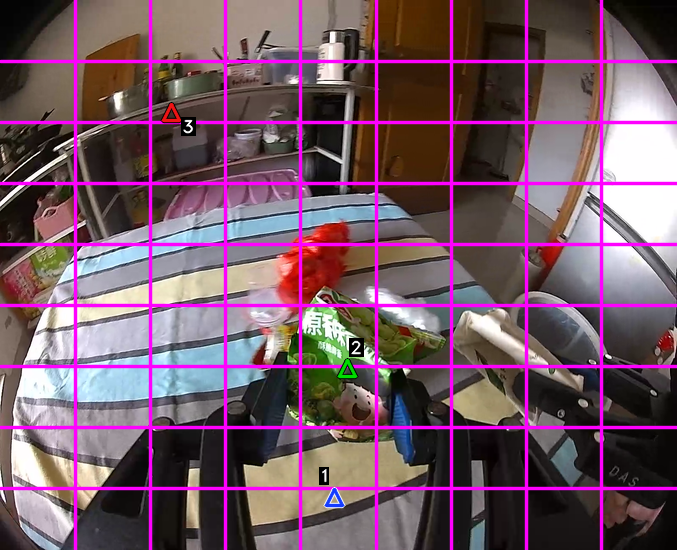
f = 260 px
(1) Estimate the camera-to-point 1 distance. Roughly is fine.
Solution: 12 centimetres
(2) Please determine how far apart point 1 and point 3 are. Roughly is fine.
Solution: 134 centimetres
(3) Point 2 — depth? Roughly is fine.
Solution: 11 centimetres
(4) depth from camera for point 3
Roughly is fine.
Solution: 78 centimetres
